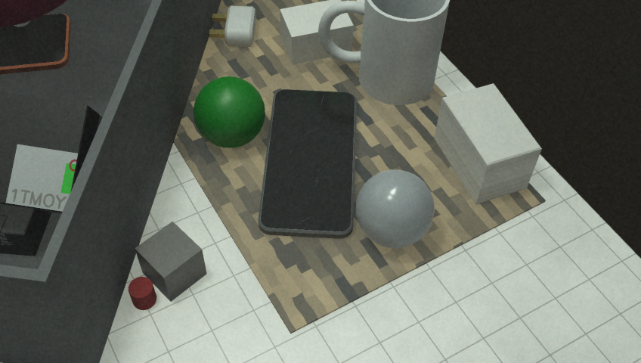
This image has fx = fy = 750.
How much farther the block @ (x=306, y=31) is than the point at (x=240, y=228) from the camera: 9 centimeters.
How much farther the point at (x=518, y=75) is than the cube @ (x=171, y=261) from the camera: 62 centimeters.
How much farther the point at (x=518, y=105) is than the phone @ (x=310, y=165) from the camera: 56 centimeters.
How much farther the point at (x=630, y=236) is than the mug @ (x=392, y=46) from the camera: 45 centimeters.
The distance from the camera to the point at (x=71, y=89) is 65 centimeters.
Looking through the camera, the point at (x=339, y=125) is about 62 centimeters away.
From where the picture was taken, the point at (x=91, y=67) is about 67 centimeters away.
